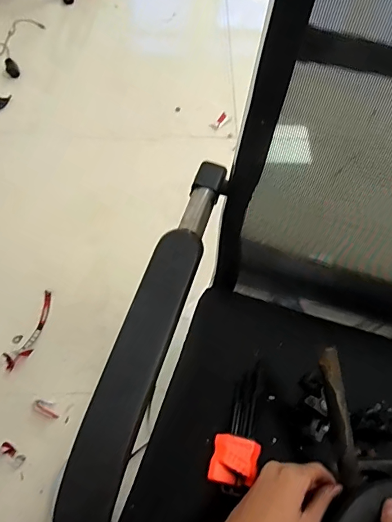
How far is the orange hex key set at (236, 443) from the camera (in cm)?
53.5
